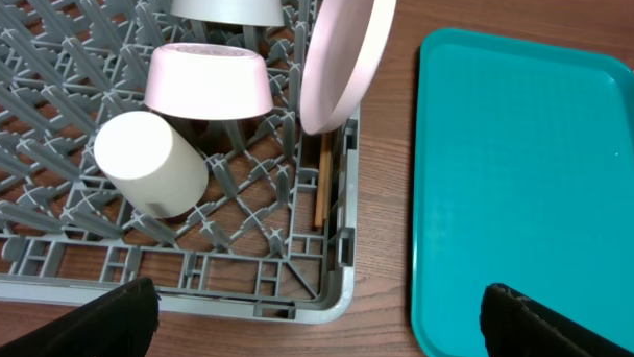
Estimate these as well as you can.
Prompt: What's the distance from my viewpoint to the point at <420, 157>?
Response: Estimated at 38.9cm.

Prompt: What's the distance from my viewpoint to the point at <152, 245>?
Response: Estimated at 33.4cm.

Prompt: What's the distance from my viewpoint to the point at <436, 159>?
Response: Estimated at 39.8cm.

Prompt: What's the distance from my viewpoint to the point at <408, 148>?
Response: Estimated at 40.4cm.

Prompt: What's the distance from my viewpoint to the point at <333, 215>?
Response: Estimated at 33.8cm.

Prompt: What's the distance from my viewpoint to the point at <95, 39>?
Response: Estimated at 39.8cm.

